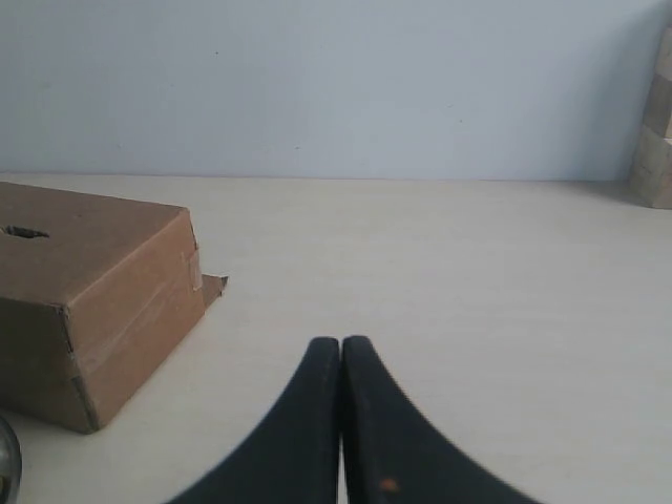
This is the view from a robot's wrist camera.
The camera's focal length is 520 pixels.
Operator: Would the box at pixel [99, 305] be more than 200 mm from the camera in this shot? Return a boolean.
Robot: True
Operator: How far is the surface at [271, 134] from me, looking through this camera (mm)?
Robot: Estimated at 664 mm.
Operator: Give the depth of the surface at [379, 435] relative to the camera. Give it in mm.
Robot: Somewhere near 77 mm.
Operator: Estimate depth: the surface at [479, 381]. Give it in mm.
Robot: It's about 373 mm away.
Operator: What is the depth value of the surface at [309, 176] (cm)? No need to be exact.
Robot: About 69 cm.
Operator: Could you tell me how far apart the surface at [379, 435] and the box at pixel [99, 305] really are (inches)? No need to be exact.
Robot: Around 11 in, point to point.
